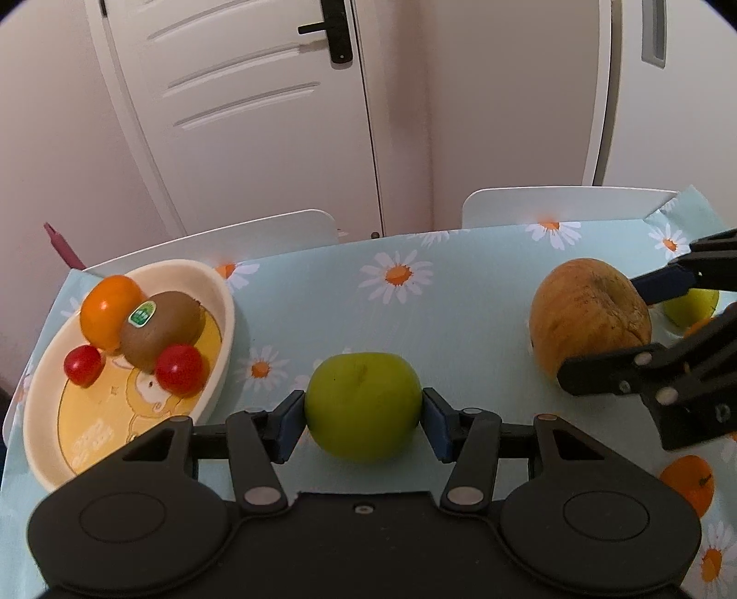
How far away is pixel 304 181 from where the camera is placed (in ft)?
3.641

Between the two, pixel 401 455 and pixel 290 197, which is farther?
pixel 290 197

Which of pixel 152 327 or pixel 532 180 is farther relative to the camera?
pixel 532 180

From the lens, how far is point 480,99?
0.543 meters

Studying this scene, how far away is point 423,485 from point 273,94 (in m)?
1.102

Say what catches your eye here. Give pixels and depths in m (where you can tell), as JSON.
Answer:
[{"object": "green apple", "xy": [364, 406], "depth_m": 0.125}, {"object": "cream dish", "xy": [221, 323]}, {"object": "kiwi", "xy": [163, 334], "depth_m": 0.192}]

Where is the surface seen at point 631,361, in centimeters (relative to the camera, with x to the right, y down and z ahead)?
(10.0, 1.6, 10.0)

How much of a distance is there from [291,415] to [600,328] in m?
0.134

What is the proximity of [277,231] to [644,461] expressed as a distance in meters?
0.303

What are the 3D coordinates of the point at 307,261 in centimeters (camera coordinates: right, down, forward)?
(-4.7, -4.6, 27.1)

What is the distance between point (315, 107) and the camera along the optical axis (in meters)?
0.918

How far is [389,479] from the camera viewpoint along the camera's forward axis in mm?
154

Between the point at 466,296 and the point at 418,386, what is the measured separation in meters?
0.108

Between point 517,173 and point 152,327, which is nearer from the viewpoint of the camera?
point 152,327

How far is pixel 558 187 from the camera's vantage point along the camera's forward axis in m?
0.250

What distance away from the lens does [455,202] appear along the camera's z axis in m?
0.919

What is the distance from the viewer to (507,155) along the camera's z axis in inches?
20.07

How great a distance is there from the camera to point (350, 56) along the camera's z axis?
79.4 centimetres
